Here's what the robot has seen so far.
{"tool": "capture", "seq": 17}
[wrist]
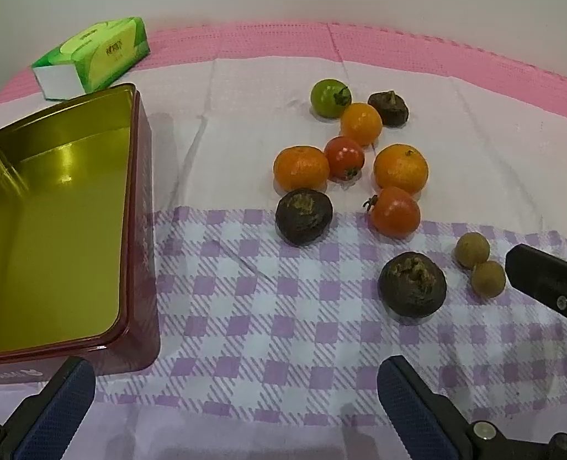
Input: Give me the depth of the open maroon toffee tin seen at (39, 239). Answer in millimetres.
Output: 219 mm.
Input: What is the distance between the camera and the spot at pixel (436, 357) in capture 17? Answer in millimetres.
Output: 175 mm.
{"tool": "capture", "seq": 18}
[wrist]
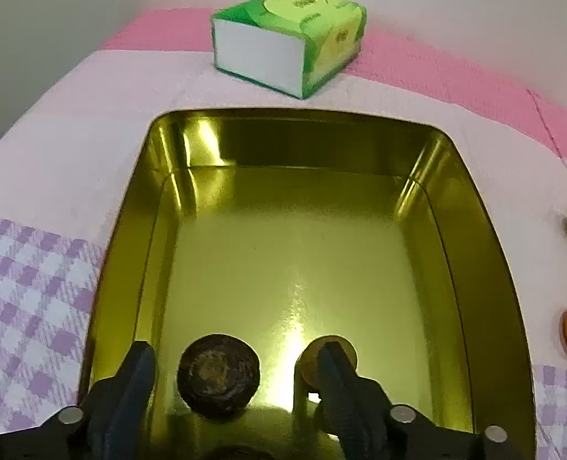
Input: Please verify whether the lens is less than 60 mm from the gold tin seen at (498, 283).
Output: No.
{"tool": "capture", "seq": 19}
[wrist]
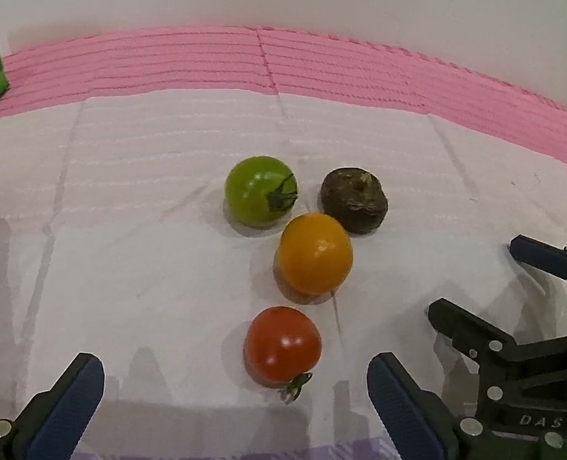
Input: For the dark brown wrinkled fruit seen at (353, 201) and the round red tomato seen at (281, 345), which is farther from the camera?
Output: The dark brown wrinkled fruit.
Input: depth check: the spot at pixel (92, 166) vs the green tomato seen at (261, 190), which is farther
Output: The spot at pixel (92, 166).
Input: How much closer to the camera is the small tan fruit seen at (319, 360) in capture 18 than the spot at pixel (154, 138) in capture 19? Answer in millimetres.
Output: 102 mm.
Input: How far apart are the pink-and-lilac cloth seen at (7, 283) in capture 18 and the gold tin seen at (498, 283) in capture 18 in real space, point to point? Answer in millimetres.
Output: 275 mm.
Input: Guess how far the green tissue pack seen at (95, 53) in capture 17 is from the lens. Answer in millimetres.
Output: 319 mm.
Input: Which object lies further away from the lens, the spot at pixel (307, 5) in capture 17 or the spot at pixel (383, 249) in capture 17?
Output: The spot at pixel (307, 5) in capture 17.
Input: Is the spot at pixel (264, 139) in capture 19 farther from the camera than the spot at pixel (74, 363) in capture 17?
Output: Yes.
